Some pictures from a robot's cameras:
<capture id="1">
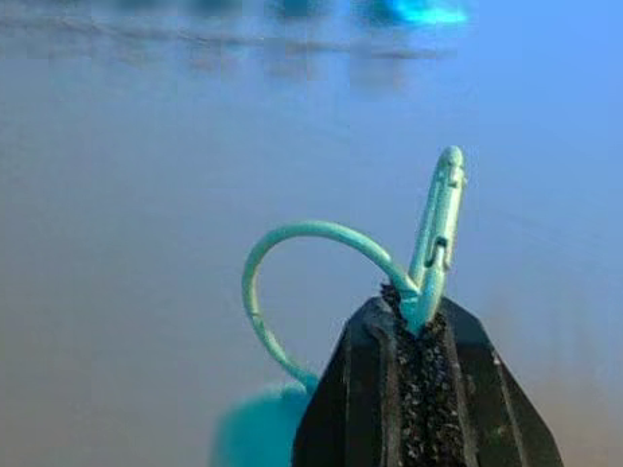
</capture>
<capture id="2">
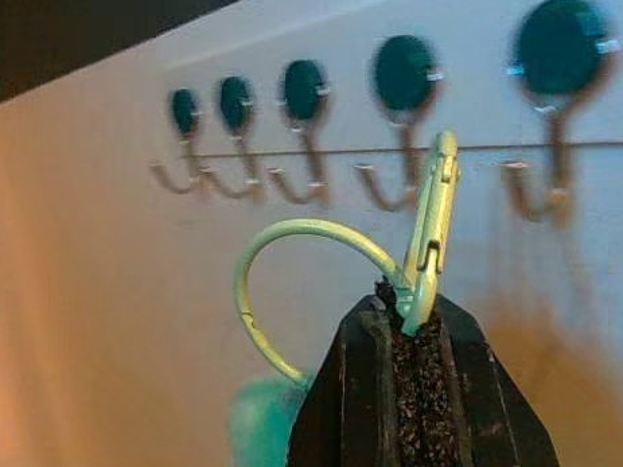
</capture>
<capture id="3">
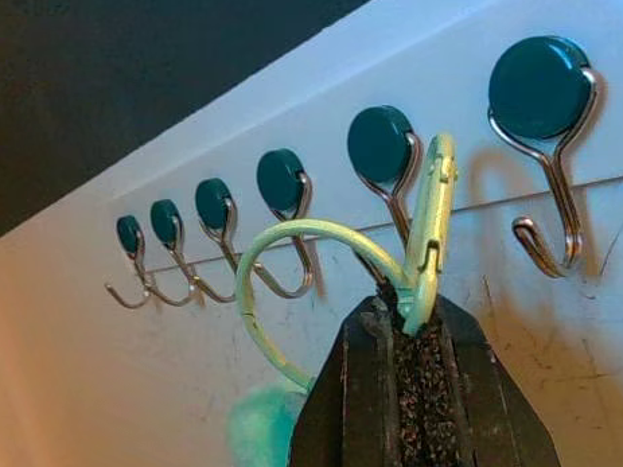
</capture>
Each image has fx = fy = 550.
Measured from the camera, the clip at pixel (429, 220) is 8.7 cm away.
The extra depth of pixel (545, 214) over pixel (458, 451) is 3.7 cm.
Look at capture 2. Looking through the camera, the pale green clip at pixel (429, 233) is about 8.6 cm away.
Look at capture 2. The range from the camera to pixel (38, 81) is 41.9 cm.
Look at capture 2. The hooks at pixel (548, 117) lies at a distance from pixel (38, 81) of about 40.7 cm.
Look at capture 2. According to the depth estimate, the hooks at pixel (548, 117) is 11.1 cm from the camera.
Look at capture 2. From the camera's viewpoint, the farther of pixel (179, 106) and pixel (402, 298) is pixel (179, 106).
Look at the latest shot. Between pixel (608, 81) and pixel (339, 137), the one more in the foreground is pixel (608, 81).
